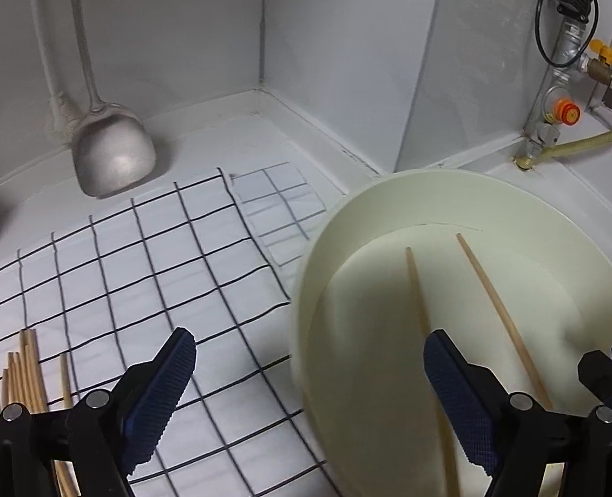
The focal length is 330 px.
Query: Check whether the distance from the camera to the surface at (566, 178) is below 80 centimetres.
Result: Yes
